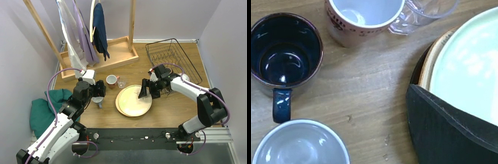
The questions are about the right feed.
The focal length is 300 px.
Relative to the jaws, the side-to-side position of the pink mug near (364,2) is 38 millimeters to the right.
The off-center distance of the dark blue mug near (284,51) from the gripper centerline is 45 millimeters to the left.
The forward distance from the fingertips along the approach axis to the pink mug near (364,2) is 161 millimeters.
